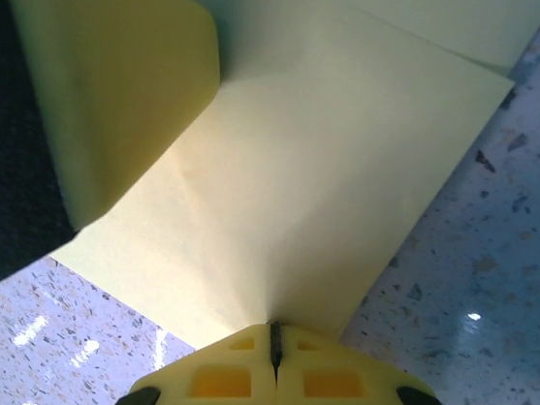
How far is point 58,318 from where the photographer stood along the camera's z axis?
132 millimetres

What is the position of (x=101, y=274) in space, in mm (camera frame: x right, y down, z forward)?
(-51, 22, 113)

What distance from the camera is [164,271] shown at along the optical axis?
102mm

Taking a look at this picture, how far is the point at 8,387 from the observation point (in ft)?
0.562

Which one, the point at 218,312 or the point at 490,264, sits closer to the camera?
the point at 490,264

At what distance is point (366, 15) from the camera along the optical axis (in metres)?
0.061

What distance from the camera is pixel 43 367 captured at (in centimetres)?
15.1

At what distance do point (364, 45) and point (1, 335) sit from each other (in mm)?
177

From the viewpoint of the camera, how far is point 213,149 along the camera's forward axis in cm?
8.2

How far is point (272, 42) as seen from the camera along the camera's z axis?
69 mm

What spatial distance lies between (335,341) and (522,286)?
0.040 metres

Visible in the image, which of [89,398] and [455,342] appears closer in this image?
[455,342]

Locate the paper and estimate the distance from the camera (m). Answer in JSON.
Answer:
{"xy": [300, 192], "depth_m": 0.077}

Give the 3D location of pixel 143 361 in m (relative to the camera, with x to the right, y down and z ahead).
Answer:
(-0.041, 0.051, 0.121)

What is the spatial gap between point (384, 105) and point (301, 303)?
48mm

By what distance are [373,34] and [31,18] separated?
0.048 m

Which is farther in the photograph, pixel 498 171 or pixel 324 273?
pixel 324 273

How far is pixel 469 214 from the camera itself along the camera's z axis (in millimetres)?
66
